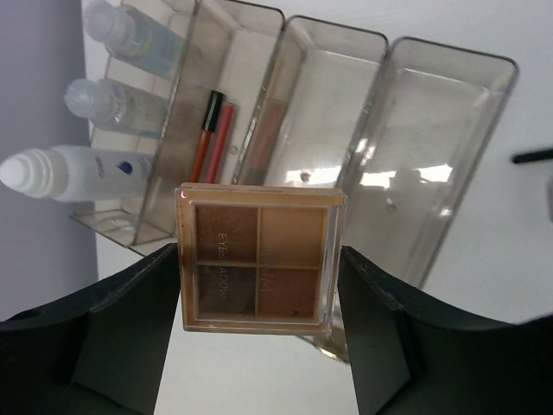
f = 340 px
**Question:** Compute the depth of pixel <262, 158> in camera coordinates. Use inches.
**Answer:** Maybe 12.3 inches.

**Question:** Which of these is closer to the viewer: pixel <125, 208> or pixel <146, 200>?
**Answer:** Pixel <146, 200> is closest.

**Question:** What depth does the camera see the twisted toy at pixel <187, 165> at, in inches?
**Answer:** There isn't a twisted toy in this view.

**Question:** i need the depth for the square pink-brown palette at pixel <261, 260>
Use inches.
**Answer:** That's 5.3 inches.

